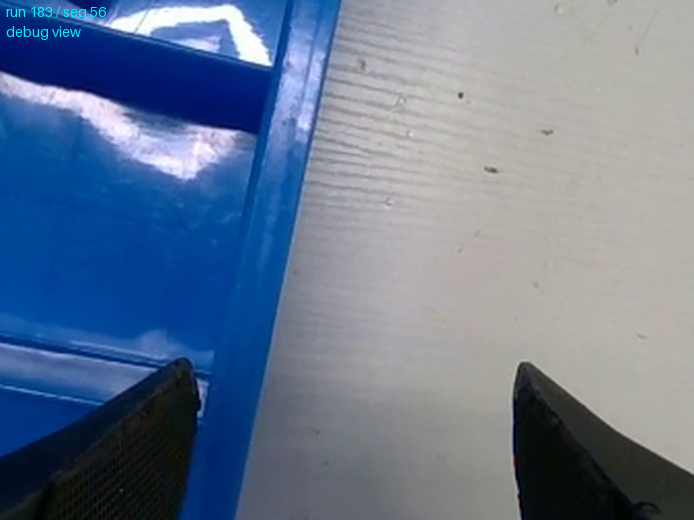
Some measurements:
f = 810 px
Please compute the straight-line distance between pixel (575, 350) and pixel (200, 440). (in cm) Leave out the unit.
13.9
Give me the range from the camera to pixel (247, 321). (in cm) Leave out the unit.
16.3
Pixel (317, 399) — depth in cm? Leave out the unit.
24.8
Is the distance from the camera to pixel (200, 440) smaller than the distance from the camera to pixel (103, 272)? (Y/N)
Y.
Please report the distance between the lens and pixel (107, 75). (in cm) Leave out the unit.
22.5
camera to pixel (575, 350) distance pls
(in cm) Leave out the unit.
25.5
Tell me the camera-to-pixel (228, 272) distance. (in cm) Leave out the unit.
24.1
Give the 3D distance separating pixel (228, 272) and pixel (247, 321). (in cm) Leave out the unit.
8.0
